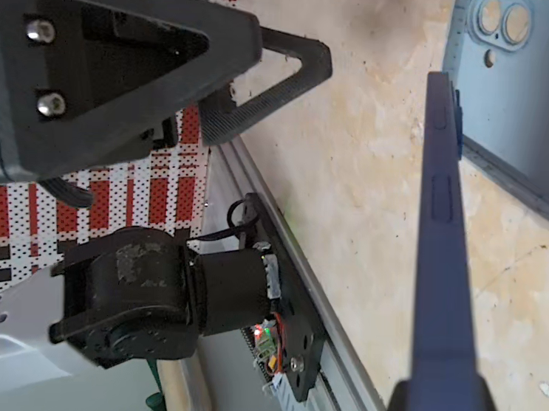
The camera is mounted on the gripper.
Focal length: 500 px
(1) Tell me how far it is between point (35, 89) and point (431, 250).
1: 0.14 meters 2: 0.22 meters 3: 0.36 meters
Solution: 1
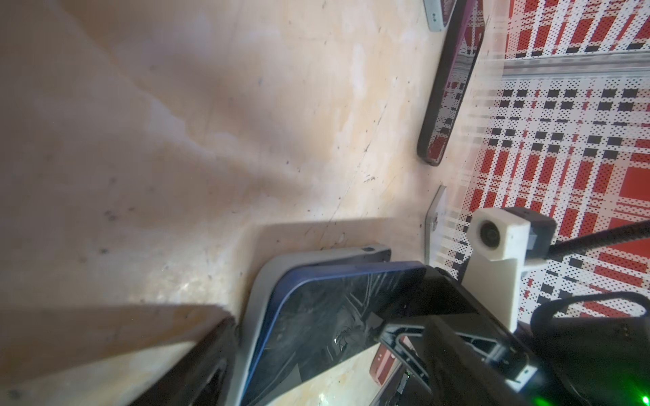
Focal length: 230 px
(2) Tell me how far it is between point (196, 225) and point (555, 15).
1: 0.55 meters 2: 0.79 meters 3: 0.39 meters
Solution: 2
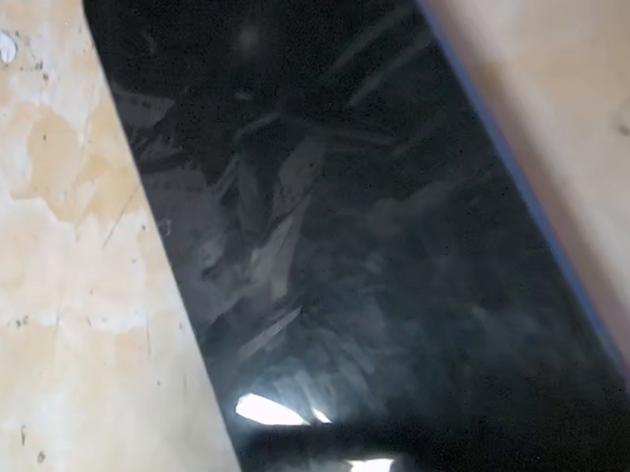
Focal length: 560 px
(3) Tell me how far it is between point (2, 64) and point (229, 345).
1: 0.13 meters 2: 0.08 meters
Solution: 1
